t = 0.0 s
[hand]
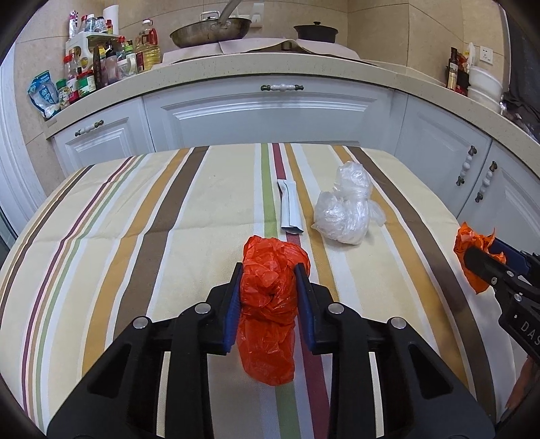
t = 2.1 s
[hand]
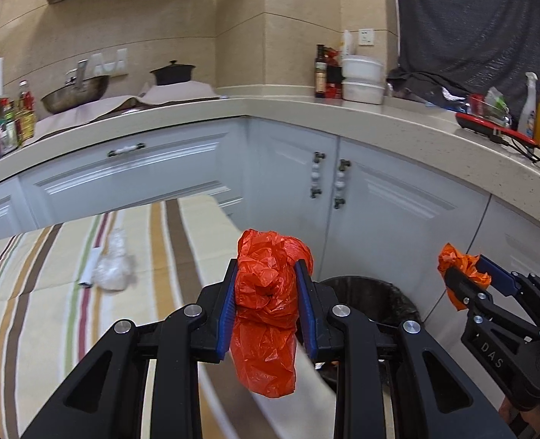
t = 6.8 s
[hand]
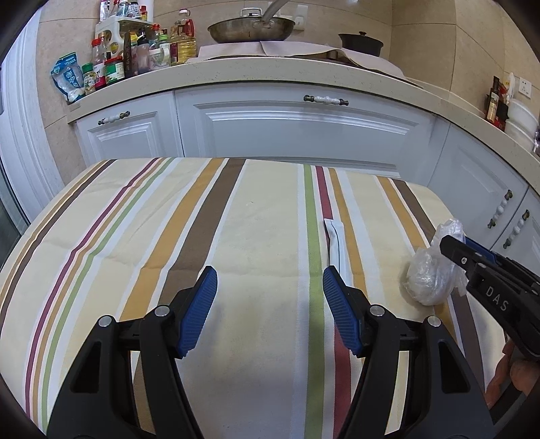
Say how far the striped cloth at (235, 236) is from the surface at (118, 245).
14.2 centimeters

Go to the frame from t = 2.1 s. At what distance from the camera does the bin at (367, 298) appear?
49.0 centimeters

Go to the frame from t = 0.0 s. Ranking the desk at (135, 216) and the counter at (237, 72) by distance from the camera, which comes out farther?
the counter

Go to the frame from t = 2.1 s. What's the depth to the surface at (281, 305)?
9.8 centimeters

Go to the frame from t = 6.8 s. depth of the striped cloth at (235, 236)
21.0 centimeters

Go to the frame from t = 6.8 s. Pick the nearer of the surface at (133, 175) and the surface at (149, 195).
the surface at (149, 195)

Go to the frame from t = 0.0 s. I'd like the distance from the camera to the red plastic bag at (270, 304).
9.9 centimeters

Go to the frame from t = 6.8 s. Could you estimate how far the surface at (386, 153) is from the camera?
57.0 centimeters

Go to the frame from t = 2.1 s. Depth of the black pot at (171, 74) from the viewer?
73.4 centimeters

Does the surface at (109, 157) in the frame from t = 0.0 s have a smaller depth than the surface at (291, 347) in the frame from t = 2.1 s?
no

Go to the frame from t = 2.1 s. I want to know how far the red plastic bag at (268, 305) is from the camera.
9.8 centimeters

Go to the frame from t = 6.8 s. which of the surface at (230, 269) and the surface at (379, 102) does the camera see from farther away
the surface at (379, 102)

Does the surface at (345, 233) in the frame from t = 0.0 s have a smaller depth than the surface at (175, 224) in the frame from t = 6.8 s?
yes

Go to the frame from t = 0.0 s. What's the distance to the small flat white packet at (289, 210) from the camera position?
20.3 centimeters

